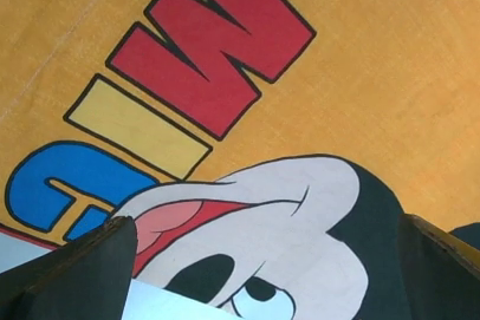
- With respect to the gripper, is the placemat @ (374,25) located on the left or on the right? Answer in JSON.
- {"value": "right"}
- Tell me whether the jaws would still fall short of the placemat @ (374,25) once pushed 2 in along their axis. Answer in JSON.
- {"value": true}
